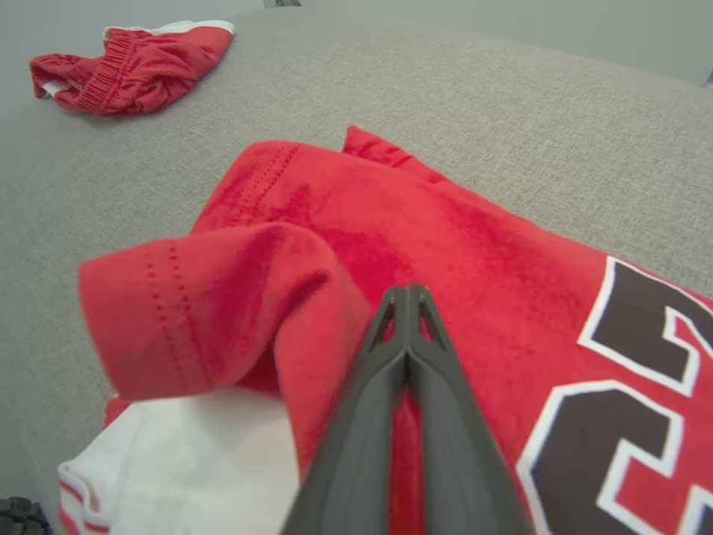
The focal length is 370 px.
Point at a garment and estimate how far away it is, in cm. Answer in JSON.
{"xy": [154, 62], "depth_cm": 27.8}
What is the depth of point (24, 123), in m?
0.33
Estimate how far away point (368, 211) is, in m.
0.14
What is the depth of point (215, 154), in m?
0.24
